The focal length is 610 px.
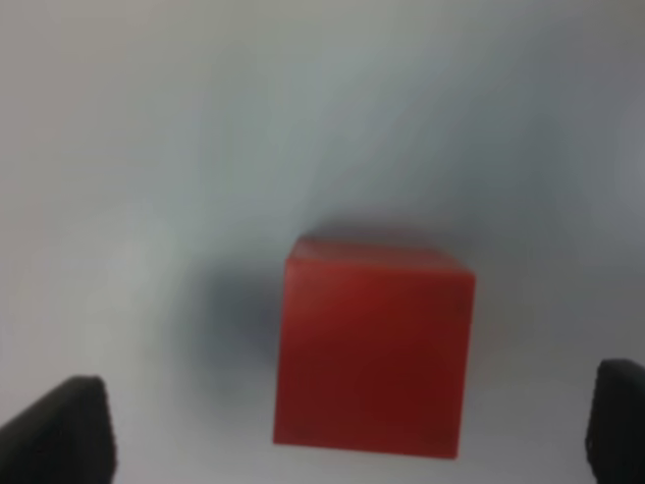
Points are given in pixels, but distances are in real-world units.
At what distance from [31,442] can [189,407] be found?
0.277 ft

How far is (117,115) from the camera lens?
0.169 m

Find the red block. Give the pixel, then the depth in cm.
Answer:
(373,345), 13.2 cm

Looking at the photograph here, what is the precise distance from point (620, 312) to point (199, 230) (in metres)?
0.118

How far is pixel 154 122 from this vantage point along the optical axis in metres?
0.169

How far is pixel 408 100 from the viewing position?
16.8 centimetres

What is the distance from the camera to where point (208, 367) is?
0.568 ft

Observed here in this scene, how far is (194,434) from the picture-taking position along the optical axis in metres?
0.175

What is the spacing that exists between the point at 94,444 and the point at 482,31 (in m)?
0.137

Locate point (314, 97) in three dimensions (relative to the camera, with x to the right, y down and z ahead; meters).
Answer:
(-0.002, -0.039, 0.168)

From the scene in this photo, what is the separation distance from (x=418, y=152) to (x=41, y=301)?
112 mm

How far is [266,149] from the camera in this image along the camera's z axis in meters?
0.169

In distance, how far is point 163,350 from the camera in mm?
173

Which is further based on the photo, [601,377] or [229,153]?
[229,153]

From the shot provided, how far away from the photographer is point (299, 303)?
13.2 centimetres

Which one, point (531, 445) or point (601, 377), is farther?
point (531, 445)

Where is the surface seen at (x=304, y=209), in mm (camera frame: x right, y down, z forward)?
(-5, -9, 170)

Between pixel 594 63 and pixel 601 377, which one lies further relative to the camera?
pixel 594 63
